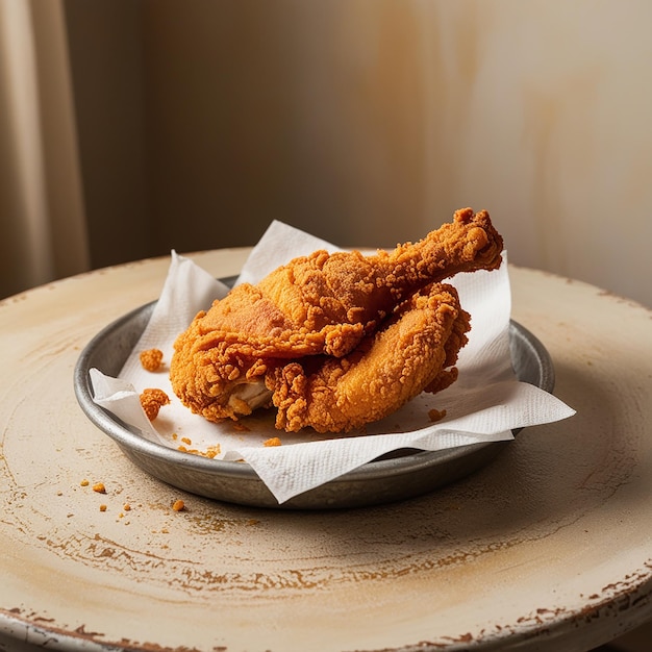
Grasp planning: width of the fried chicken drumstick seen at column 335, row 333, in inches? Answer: 3in
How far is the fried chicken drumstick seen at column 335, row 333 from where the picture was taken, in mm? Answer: 614mm
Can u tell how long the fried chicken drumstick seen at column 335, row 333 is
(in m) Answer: 0.16m
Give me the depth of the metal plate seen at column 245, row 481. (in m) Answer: 0.56m
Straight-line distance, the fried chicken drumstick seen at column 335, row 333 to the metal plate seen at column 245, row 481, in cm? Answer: 9cm
